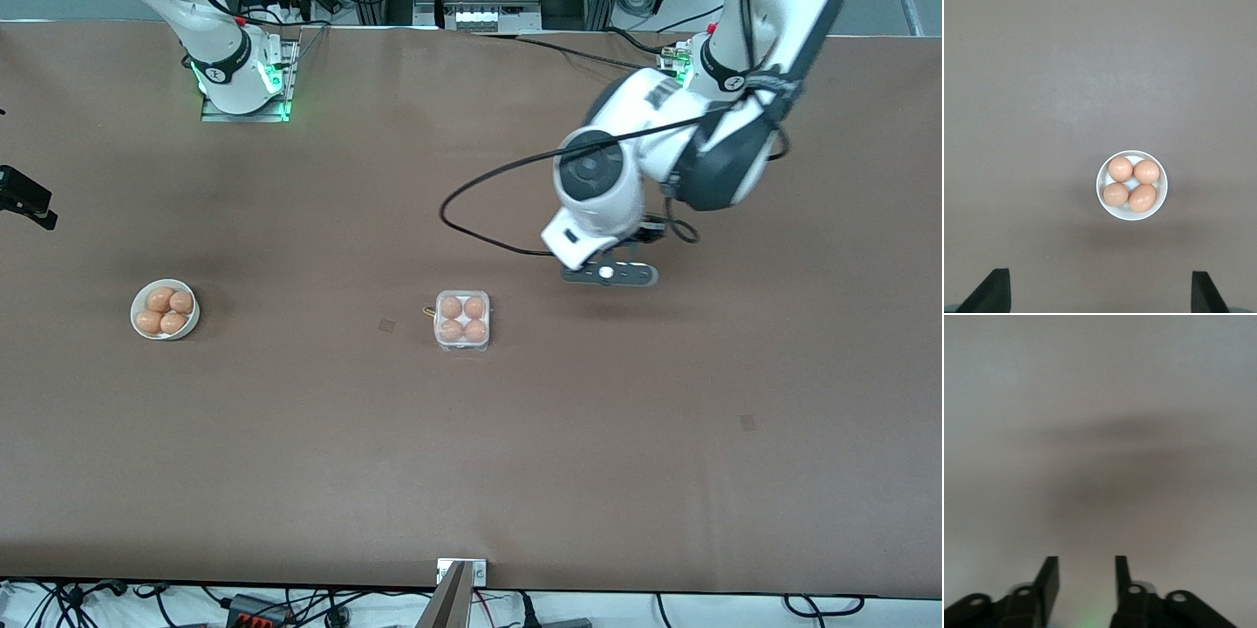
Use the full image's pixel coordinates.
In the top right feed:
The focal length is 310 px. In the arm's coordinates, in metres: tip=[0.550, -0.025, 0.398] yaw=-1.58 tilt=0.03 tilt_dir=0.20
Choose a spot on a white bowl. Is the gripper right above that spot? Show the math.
White bowl: pixel (1104, 180)
Where the gripper would land: (1116, 182)
Gap right in the picture ≈ -0.022 m
Gap up in the picture ≈ 0.000 m
Picture right, in the arm's axes = (cos(yaw), sin(yaw)) = (cos(-1.58), sin(-1.58)) = (-0.009, -1.000)
Picture up, in the arm's axes = (-sin(yaw), cos(yaw)) = (1.000, -0.009)
Move = gap right × picture right + gap up × picture up = -0.022 × (-0.009, -1.000) + 0.000 × (1.000, -0.009) = (0.000, 0.022) m
New position = tip + move = (0.550, -0.025) + (0.000, 0.022) = (0.550, -0.003) m
Distance to move = √(0.000² + 0.022²) = 0.022 m
Lined up (within 0.02 m)? 0.022 ≥ 0.02, so no
